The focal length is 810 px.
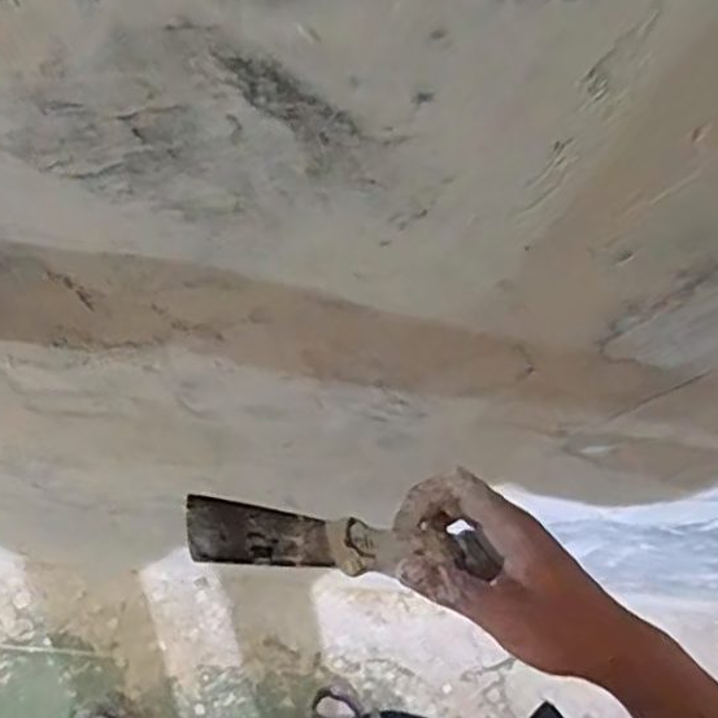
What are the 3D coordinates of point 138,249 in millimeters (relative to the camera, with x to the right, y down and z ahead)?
(-83, -41, 304)

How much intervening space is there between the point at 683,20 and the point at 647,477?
452mm

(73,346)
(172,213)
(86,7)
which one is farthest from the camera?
(73,346)

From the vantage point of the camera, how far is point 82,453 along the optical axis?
2.086ft

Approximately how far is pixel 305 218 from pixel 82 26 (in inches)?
3.90

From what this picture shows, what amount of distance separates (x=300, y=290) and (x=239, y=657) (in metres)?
1.234

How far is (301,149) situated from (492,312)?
0.419ft

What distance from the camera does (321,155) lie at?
0.246 metres

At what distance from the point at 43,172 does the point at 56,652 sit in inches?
52.48

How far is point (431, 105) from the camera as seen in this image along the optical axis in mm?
223

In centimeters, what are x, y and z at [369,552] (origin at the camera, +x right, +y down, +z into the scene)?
(0.5, 10.3, 42.8)

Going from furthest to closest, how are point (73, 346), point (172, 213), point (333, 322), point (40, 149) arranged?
1. point (73, 346)
2. point (333, 322)
3. point (172, 213)
4. point (40, 149)

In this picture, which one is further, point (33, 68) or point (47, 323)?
point (47, 323)

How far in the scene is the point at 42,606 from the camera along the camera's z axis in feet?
4.580

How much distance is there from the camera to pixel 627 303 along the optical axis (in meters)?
0.336

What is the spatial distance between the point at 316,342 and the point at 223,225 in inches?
4.39

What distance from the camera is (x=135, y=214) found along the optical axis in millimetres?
284

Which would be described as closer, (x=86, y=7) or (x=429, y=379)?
(x=86, y=7)

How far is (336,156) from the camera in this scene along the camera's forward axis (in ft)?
0.806

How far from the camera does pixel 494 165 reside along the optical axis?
24.7 centimetres

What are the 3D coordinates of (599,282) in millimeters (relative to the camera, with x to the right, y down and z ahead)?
(89, -28, 316)

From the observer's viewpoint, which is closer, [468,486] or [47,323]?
[47,323]

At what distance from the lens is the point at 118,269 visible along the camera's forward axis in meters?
0.324
